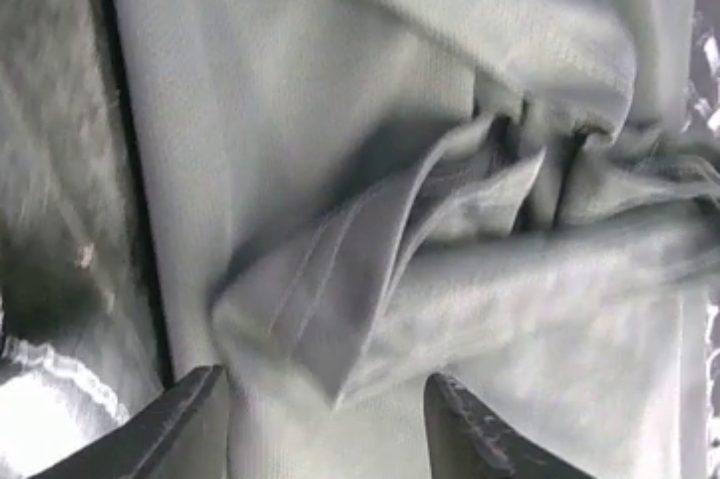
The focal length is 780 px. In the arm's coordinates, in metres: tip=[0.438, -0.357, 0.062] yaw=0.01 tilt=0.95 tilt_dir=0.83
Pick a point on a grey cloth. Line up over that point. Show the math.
Grey cloth: pixel (382, 4)
Going straight down, the gripper lands at: (208, 346)
Offset right in the picture ≈ 0.053 m
Offset up in the picture ≈ 0.079 m
Picture right, in the arm's axes = (cos(yaw), sin(yaw)) = (cos(0.01), sin(0.01)) = (1.000, 0.010)
Picture up, in the arm's axes = (-sin(yaw), cos(yaw)) = (-0.010, 1.000)
Move = offset right × picture right + offset up × picture up = 0.053 × (1.000, 0.010) + 0.079 × (-0.010, 1.000) = (0.052, 0.080) m
Target = tip + move = (0.438, -0.357) + (0.052, 0.080) = (0.490, -0.277) m
Length of the move = √(0.052² + 0.080²) = 0.095 m
Lined up before moving (within 0.02 m)? 0.095 ≥ 0.02, so no
